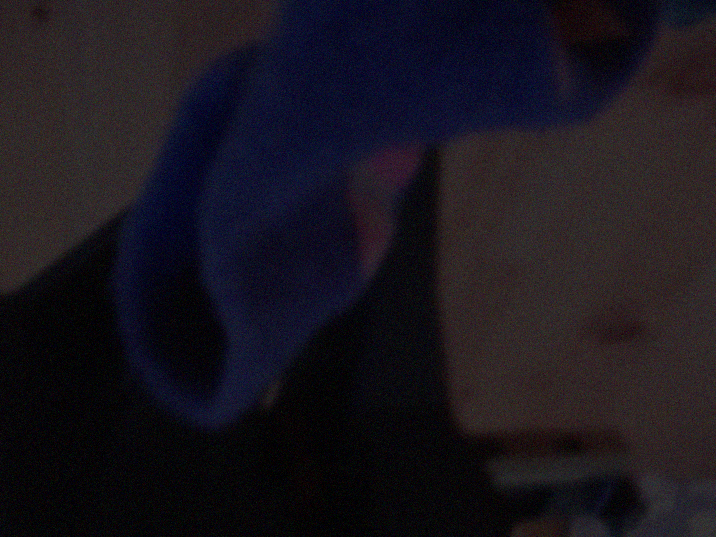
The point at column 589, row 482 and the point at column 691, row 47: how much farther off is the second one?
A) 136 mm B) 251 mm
B
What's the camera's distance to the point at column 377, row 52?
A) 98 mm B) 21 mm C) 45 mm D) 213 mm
A
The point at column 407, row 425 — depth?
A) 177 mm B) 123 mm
A
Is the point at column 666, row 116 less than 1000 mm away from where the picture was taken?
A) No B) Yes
B
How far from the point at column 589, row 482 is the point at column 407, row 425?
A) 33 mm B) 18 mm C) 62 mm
C
